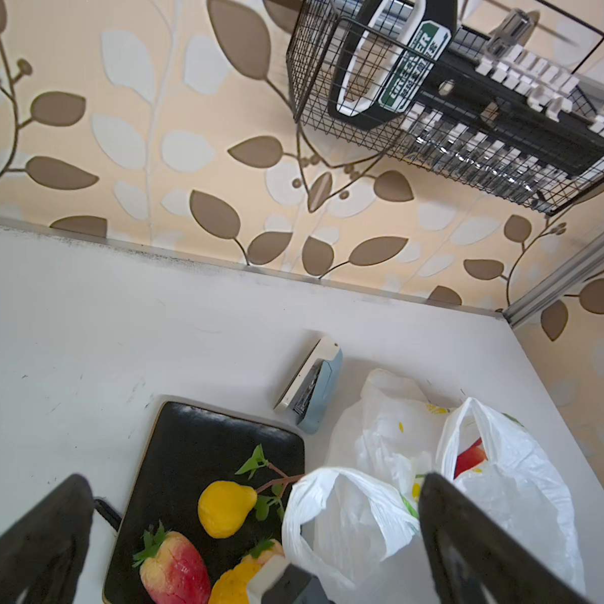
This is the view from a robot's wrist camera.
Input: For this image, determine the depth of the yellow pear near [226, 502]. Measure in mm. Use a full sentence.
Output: From where the picture was taken, the yellow pear near [226, 502] is about 364 mm away.
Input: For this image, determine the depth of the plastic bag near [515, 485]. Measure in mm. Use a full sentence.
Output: From where the picture was taken, the plastic bag near [515, 485] is about 361 mm away.
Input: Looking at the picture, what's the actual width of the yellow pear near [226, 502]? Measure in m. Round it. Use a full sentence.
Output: In reality, the yellow pear near [226, 502] is 0.05 m wide.
